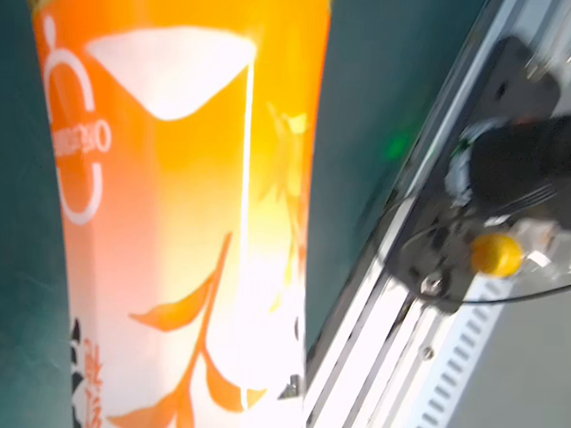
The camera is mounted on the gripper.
Operator: How much further from the camera does pixel (437, 155) appear to be than pixel (47, 4)?
Robot: 28 centimeters.
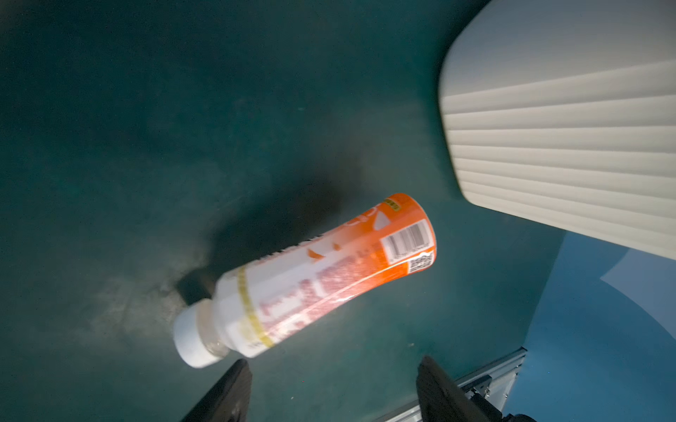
Operator: How much further from the camera does pixel (537, 134) appear to be than pixel (139, 21)?
Robot: 5 centimeters.
